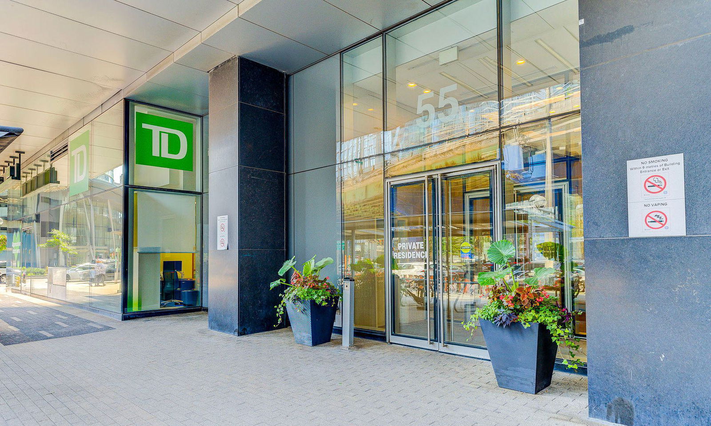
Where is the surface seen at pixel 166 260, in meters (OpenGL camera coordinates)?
(-4.24, -1.06, -10.51)

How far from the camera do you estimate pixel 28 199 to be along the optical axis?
54.7 feet

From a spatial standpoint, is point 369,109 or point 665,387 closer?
point 665,387

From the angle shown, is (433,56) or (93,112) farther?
(93,112)

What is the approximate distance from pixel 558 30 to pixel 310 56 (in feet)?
13.6

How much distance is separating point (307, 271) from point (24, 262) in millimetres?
15815

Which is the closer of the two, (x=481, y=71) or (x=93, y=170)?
(x=481, y=71)

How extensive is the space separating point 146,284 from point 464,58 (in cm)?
801

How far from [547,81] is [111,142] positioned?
9098mm

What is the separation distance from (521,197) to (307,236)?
3875 mm

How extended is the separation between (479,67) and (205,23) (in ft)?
13.6

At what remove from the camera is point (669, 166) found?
3447mm

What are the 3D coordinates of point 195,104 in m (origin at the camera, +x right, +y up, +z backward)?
(-3.49, 2.37, -10.26)

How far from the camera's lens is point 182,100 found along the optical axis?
10.0 m

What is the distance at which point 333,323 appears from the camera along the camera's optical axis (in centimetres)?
702

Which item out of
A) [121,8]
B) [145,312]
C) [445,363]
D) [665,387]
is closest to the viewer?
[665,387]

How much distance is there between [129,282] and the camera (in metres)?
9.91

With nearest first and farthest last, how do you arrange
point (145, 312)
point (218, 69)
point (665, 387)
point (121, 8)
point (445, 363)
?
point (665, 387)
point (445, 363)
point (121, 8)
point (218, 69)
point (145, 312)

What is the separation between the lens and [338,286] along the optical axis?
754 cm

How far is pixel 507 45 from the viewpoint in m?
5.75

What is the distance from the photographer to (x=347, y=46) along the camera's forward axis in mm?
7711

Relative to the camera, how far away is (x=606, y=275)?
3.69 m

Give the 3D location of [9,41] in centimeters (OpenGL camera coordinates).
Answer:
(-553, 274, -748)
